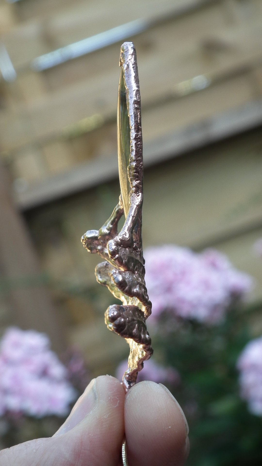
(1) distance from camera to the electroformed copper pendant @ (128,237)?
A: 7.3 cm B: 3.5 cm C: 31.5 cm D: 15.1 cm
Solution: D
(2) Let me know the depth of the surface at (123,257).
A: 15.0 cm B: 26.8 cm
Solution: A
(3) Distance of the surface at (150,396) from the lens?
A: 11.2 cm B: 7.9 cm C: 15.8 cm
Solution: C
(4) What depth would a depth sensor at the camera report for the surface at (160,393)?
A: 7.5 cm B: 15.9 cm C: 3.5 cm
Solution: B
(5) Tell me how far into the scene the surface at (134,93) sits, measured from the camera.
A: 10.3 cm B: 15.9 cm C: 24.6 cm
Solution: B
